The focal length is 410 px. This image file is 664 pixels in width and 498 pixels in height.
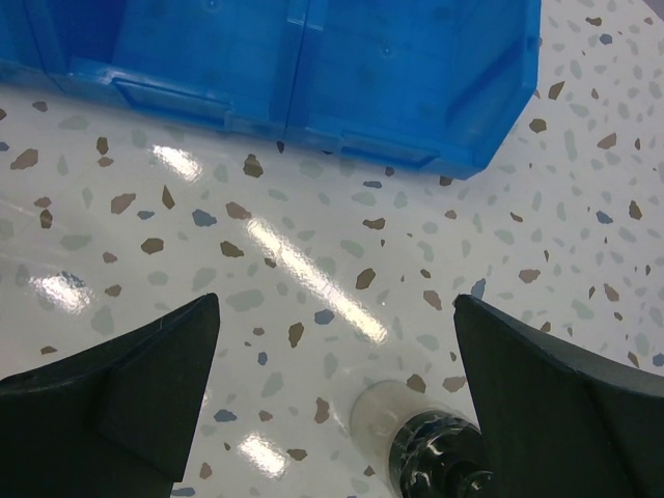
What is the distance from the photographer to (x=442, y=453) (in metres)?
0.213

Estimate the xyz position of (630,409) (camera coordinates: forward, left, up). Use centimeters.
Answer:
(5.5, -4.0, -2.1)

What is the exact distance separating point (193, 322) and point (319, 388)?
211 mm

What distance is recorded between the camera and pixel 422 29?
0.373m

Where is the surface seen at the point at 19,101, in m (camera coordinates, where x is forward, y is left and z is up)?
(0.296, 0.236, 0.113)

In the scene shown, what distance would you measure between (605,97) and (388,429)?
1.296 feet

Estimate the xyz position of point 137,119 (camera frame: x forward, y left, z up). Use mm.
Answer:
(313, 157, 105)

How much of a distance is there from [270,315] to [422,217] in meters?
0.153

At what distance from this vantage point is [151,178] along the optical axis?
310 millimetres

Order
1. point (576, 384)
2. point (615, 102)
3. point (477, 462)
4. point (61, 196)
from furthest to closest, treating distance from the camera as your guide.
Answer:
point (615, 102) → point (61, 196) → point (477, 462) → point (576, 384)

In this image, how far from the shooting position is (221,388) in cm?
30.3

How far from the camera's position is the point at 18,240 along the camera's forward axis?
28.6cm

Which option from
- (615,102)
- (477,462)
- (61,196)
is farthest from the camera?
(615,102)

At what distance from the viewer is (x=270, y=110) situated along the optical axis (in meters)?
0.274

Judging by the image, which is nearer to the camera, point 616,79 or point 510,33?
point 510,33

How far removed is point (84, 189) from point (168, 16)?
15.4 centimetres

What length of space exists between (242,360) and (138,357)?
0.224m

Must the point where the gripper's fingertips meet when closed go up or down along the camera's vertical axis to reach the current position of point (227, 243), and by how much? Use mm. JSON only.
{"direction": "up", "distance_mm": 27}

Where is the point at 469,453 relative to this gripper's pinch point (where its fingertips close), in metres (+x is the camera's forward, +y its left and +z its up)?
(0.064, -0.069, -0.087)

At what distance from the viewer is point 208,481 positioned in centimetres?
29.4

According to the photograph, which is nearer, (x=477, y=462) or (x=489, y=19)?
(x=477, y=462)

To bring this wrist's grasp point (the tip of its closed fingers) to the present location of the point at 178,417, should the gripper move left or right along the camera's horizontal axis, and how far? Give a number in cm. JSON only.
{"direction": "left", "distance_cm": 4.4}

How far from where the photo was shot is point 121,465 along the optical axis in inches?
3.43

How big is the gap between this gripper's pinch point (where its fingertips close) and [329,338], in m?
0.182

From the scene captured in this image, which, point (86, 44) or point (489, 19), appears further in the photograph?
point (489, 19)

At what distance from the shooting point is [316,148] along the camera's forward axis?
0.315 meters

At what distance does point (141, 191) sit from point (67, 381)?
0.264m
